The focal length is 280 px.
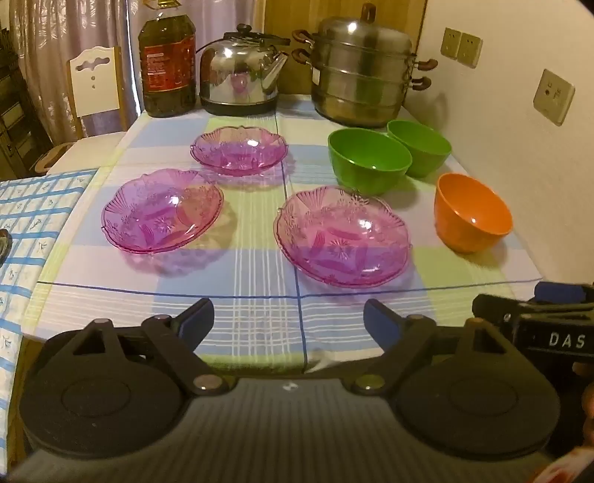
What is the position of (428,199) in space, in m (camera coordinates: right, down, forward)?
(0.271, -0.069, 0.488)

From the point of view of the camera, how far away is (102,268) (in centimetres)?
32.2

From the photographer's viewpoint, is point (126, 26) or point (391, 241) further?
point (126, 26)

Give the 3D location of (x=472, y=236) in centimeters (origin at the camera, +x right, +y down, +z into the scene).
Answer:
(26.6, 0.2, 33.9)

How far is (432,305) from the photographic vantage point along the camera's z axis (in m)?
0.325

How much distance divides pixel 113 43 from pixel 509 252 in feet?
6.732

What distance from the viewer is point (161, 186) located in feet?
1.387

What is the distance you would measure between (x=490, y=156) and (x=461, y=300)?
0.399 metres

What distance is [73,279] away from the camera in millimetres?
302

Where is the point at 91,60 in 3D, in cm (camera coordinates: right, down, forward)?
(-109.7, -96.9, 99.7)

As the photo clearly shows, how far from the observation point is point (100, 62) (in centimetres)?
102.7

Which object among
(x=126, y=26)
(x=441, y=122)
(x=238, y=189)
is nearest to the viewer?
(x=238, y=189)

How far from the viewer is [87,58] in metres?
0.984

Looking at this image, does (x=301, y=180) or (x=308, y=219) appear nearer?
(x=308, y=219)

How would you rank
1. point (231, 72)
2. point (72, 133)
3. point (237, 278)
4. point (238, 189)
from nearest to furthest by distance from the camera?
point (237, 278)
point (238, 189)
point (231, 72)
point (72, 133)

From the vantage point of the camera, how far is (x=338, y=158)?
1.379ft

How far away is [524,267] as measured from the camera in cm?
37.8

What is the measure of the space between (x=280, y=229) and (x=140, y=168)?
343 millimetres

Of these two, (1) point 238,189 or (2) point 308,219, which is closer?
(2) point 308,219

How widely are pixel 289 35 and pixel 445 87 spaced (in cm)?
49.0

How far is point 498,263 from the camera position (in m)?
0.382

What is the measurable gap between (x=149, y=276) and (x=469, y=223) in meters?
0.438

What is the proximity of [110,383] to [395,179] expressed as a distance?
445 mm
